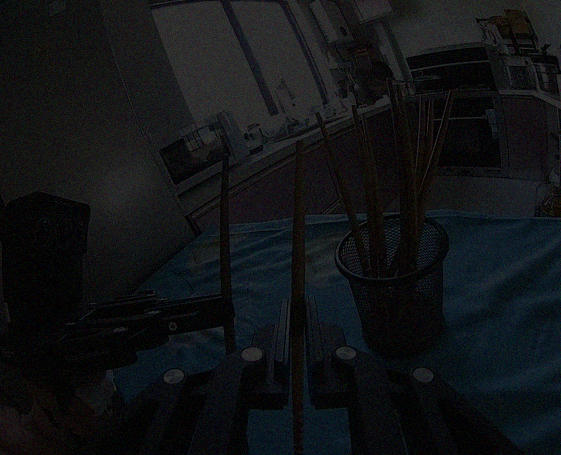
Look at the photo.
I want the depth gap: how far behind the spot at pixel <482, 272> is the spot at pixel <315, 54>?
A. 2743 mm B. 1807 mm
B
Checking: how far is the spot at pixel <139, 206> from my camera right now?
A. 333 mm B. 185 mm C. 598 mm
C
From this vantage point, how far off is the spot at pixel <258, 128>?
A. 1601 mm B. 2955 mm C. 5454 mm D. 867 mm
A
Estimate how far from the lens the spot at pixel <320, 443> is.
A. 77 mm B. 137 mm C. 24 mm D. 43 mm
B
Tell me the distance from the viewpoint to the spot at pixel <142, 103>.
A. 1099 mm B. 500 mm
A
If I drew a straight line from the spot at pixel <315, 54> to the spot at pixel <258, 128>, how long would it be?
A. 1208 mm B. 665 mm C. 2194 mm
A
